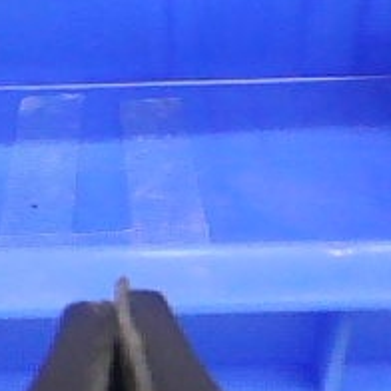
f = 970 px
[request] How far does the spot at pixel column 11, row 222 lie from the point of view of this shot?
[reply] Estimated at 14.9 inches.
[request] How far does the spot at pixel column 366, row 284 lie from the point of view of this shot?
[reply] Estimated at 5.8 inches.
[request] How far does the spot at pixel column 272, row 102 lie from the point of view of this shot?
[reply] Estimated at 17.5 inches.
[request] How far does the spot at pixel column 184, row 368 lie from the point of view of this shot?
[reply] Estimated at 3.8 inches.
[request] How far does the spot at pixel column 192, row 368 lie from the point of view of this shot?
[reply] Estimated at 3.8 inches.
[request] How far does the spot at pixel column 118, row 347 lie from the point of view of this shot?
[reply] Estimated at 4.0 inches.
